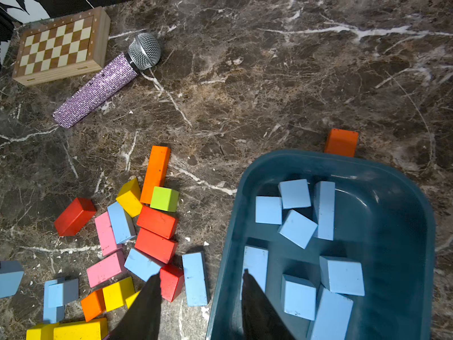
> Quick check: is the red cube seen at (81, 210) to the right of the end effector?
Nope.
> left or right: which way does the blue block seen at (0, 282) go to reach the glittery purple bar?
Right.
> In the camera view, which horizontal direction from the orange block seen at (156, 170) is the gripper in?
Right.
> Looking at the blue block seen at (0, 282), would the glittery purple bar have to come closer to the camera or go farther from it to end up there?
Closer.
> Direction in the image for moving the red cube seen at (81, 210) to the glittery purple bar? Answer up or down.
Up.
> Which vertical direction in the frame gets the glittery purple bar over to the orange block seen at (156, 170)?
Down.
